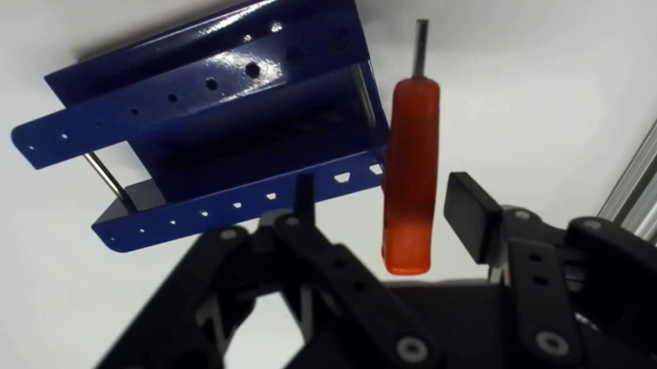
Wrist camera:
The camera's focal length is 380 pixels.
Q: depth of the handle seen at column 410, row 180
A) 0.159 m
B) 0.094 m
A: A)
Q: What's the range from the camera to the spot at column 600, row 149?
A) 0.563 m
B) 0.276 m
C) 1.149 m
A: B)
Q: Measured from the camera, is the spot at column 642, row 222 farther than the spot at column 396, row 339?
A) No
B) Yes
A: B)
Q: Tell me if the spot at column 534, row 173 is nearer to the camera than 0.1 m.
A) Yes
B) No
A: B)
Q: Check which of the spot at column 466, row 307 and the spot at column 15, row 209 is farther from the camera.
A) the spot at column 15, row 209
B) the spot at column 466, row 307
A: A)
